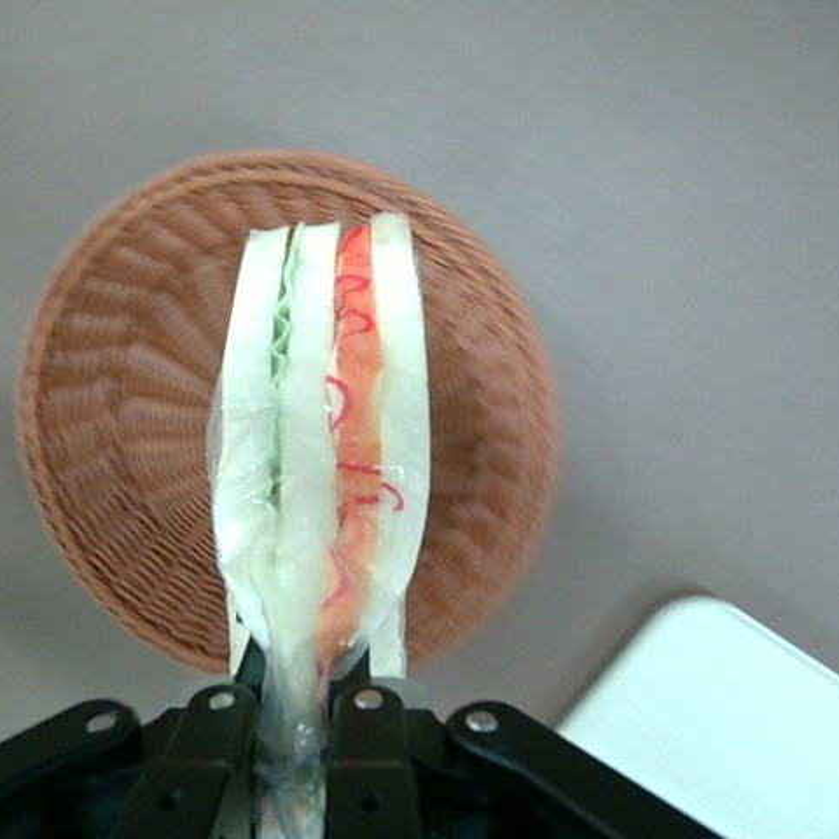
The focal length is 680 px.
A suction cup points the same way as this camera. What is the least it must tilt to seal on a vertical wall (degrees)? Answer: about 79°
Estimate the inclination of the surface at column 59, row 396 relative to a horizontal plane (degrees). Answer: about 60°
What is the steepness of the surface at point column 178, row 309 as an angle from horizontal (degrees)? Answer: about 6°
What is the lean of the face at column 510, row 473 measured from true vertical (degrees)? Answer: about 32°
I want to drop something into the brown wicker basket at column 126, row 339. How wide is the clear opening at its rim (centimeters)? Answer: about 26.9 centimeters
